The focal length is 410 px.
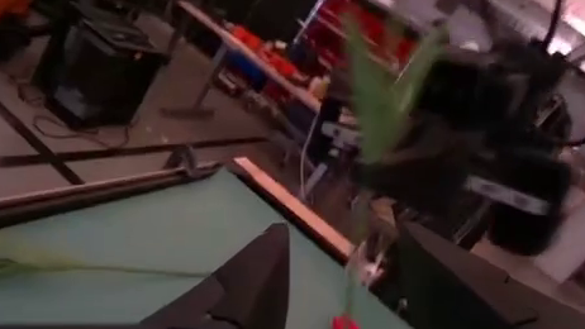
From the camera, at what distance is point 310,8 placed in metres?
4.511

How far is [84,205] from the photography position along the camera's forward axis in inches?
19.13

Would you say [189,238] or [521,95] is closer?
[521,95]

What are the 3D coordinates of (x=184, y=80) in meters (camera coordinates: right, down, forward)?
(-1.097, -0.855, 4.235)

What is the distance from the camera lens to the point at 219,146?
3.364m

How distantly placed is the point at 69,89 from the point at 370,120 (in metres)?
2.494

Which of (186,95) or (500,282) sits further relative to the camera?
(186,95)

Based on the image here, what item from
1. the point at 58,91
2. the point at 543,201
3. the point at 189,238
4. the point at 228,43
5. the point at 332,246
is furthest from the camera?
the point at 228,43

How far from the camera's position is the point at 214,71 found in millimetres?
3556

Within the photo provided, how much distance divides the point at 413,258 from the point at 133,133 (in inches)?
112.04

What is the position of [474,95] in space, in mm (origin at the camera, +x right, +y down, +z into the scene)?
(125, -47, 276)

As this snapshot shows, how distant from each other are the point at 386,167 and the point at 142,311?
30.6cm

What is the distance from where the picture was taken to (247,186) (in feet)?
2.571

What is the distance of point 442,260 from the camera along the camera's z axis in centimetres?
8.0

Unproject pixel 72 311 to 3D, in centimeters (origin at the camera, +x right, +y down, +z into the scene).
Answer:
(-19.6, 13.2, 36.9)

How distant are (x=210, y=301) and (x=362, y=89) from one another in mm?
176

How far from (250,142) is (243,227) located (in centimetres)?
323.2

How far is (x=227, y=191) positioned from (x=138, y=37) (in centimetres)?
217.4

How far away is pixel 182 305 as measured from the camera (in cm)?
6.4

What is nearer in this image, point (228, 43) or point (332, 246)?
point (332, 246)

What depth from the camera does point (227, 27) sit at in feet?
10.590

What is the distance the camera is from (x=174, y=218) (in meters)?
0.571

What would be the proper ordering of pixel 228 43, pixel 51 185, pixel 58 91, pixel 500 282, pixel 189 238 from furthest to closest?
pixel 228 43 → pixel 58 91 → pixel 51 185 → pixel 189 238 → pixel 500 282
